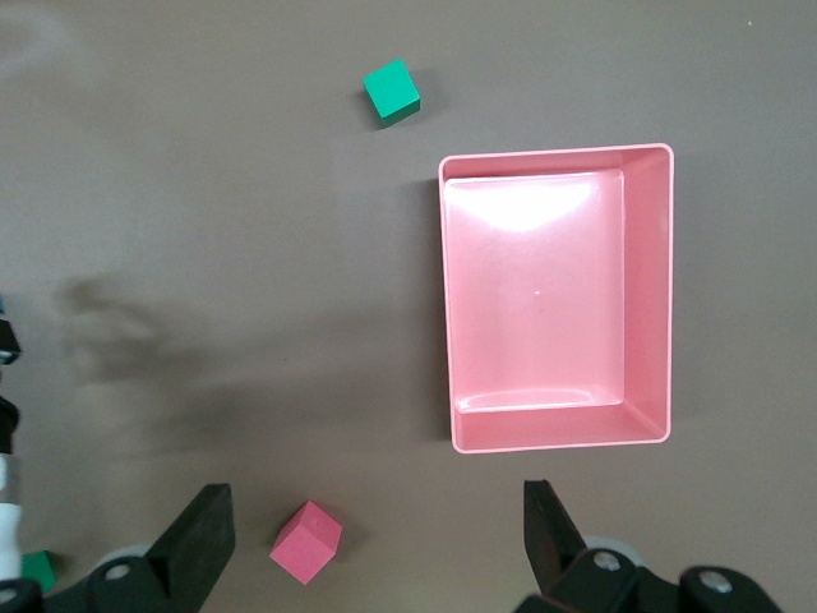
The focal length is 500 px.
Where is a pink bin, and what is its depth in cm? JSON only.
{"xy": [558, 153], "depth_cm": 50.8}
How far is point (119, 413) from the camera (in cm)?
65.6
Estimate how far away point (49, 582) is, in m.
0.663
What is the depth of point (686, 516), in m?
0.662
